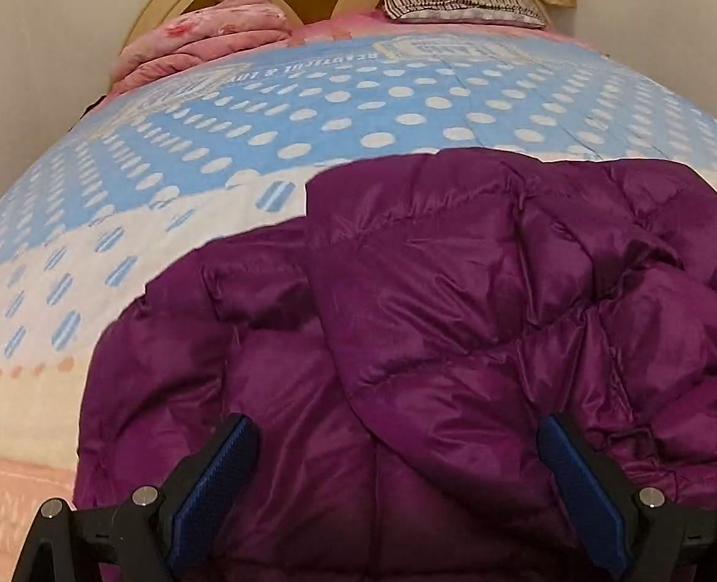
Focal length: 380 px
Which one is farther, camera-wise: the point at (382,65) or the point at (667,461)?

point at (382,65)

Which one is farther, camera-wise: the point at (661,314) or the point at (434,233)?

point at (434,233)

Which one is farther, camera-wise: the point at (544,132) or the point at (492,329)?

point at (544,132)

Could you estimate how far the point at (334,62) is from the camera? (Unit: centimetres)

57.9

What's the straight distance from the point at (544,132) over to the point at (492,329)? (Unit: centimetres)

29.6

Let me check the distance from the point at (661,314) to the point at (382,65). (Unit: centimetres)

57.2

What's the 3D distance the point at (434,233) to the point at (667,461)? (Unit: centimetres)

11.8

